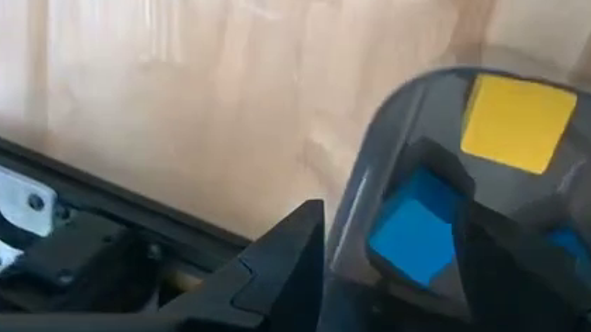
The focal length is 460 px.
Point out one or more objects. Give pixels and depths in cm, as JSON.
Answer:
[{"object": "yellow block", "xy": [519, 121], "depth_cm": 14.4}, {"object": "blue block", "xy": [411, 237], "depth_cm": 18.0}]

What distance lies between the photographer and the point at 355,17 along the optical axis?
18.3 centimetres

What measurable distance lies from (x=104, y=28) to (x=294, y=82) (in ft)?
0.323

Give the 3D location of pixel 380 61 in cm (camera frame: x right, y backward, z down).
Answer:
(3.6, -18.6, -4.4)

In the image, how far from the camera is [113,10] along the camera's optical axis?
22.0 centimetres

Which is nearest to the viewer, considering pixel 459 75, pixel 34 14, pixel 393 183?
pixel 459 75

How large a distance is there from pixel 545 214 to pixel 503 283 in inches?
5.32

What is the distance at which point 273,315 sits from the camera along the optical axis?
0.064 meters

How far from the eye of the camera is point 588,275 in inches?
2.53

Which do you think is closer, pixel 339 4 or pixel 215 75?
pixel 339 4

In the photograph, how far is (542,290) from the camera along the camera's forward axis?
0.207ft

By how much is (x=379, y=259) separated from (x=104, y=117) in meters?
0.160

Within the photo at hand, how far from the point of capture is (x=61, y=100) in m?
0.255

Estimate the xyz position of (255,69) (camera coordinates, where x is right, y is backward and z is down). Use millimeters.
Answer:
(-18, -208, -44)

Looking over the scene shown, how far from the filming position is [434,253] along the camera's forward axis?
17.9 centimetres

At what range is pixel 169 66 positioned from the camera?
22.3 cm

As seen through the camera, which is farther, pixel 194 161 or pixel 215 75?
pixel 194 161

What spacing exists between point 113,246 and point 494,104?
182mm
